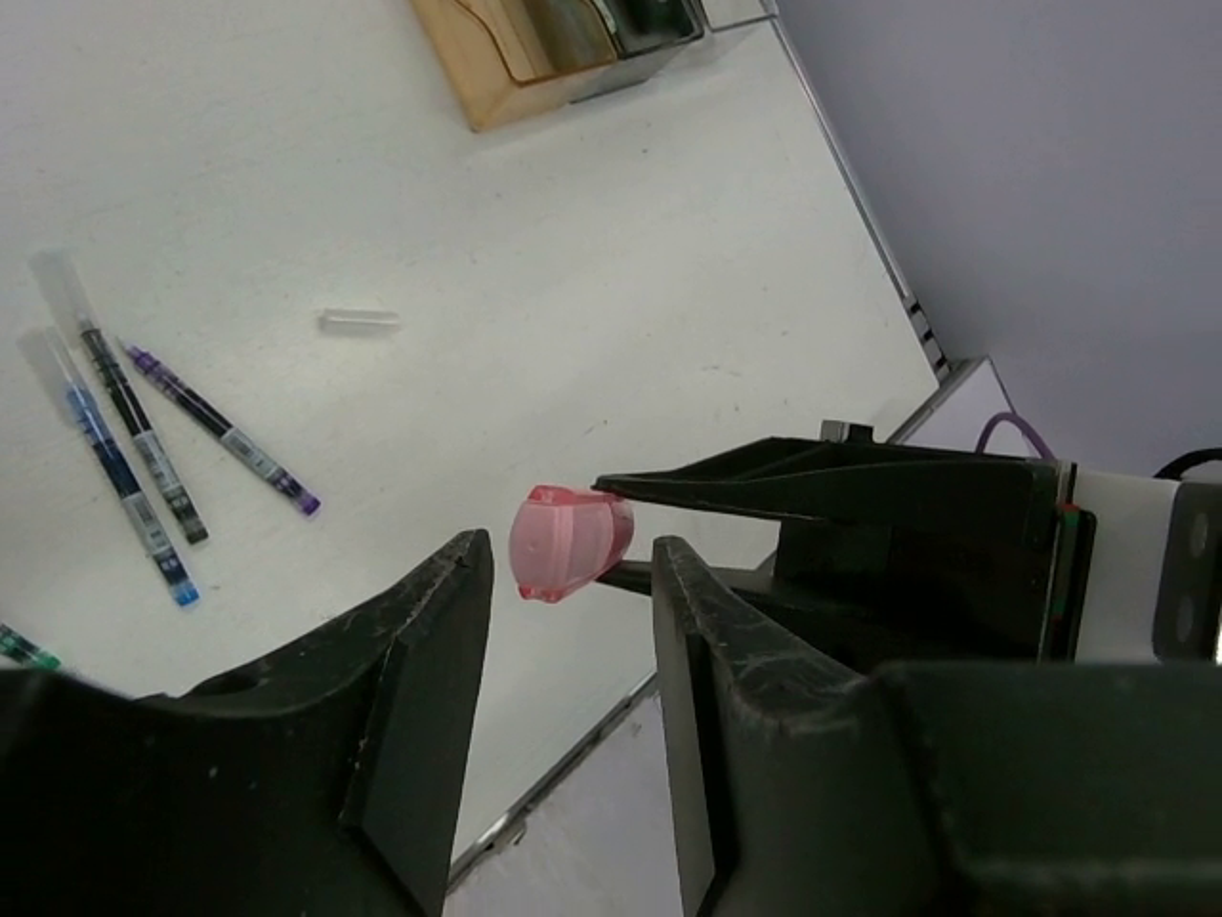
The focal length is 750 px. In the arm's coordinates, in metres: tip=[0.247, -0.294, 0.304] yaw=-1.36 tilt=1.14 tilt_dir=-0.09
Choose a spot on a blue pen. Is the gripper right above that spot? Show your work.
Blue pen: at (44, 348)
Going straight down, the gripper lands at: (517, 554)
Error right in the image ≈ -0.114 m
Error up in the image ≈ 0.100 m
Image right, in the arm's axes = (cos(yaw), sin(yaw)) = (cos(-1.36), sin(-1.36)) = (0.209, -0.978)
Image up, in the arm's axes = (-sin(yaw), cos(yaw)) = (0.978, 0.209)
Move = error right * image right + error up * image up = -0.114 * (0.209, -0.978) + 0.100 * (0.978, 0.209) = (0.074, 0.132) m
Target = tip + move = (0.247, -0.294) + (0.074, 0.132) = (0.321, -0.162) m
Length of the move = sqrt(0.074^2 + 0.132^2) = 0.151 m
Lined up (within 0.02 m)? 0.151 >= 0.02, so no
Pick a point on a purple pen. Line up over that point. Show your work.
Purple pen: at (149, 367)
Going straight down, the gripper lands at: (517, 554)
Error right in the image ≈ -0.071 m
Error up in the image ≈ 0.096 m
Image right, in the arm's axes = (cos(yaw), sin(yaw)) = (cos(-1.36), sin(-1.36)) = (0.209, -0.978)
Image up, in the arm's axes = (-sin(yaw), cos(yaw)) = (0.978, 0.209)
Move = error right * image right + error up * image up = -0.071 * (0.209, -0.978) + 0.096 * (0.978, 0.209) = (0.079, 0.090) m
Target = tip + move = (0.247, -0.294) + (0.079, 0.090) = (0.326, -0.204) m
Length of the move = sqrt(0.079^2 + 0.090^2) = 0.120 m
Already lined up (within 0.02 m)? 0.120 >= 0.02, so no
